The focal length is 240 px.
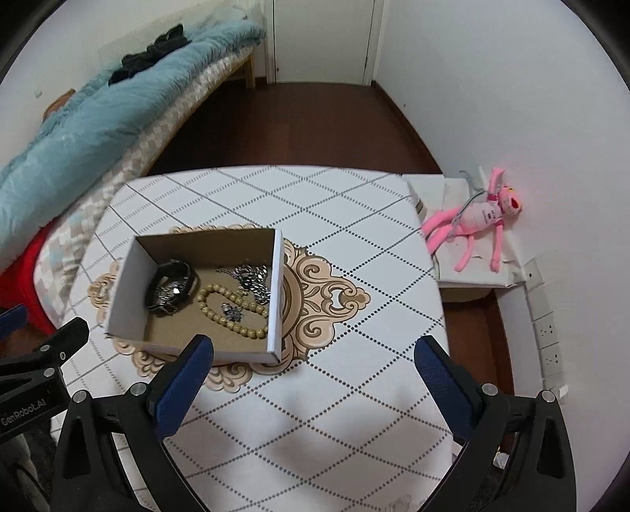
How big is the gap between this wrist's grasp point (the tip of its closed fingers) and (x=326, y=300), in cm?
14.7

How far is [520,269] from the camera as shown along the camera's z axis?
1.768 feet

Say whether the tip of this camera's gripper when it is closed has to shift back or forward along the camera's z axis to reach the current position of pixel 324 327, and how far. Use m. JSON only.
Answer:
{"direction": "forward", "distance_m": 0.132}

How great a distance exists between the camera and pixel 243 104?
4.739 feet

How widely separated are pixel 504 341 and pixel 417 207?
1.932 feet

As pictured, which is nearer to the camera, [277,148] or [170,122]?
[170,122]

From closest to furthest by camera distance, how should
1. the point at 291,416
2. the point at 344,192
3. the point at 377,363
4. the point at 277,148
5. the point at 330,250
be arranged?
the point at 291,416, the point at 377,363, the point at 330,250, the point at 344,192, the point at 277,148

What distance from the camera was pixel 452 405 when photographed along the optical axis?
6.9 cm

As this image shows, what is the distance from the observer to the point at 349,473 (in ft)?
0.594

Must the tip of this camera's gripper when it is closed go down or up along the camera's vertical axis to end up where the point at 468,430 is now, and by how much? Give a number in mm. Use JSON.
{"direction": "down", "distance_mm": 19}

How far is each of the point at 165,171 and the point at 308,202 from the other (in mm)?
1129

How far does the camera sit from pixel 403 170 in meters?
1.109

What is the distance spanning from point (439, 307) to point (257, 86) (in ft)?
7.367

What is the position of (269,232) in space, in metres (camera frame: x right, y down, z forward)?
(-0.043, -0.035, 0.238)

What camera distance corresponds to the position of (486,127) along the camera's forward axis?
607mm

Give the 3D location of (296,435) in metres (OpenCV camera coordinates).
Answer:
(-0.017, 0.169, 0.202)

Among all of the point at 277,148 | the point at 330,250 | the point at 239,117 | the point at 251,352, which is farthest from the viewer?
the point at 239,117

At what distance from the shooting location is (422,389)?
0.742 ft

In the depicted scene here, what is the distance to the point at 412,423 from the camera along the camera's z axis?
0.207m

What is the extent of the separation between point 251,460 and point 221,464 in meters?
0.035

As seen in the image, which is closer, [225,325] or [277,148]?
[225,325]

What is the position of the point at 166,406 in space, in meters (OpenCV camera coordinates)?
(-0.049, 0.047, 0.061)

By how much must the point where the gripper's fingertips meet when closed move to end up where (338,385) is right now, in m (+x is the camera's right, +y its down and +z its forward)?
(0.025, 0.085, 0.101)

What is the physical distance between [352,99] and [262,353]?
195.6cm

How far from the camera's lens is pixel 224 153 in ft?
3.658

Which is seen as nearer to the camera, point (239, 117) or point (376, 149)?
point (376, 149)

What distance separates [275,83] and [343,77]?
61.3cm
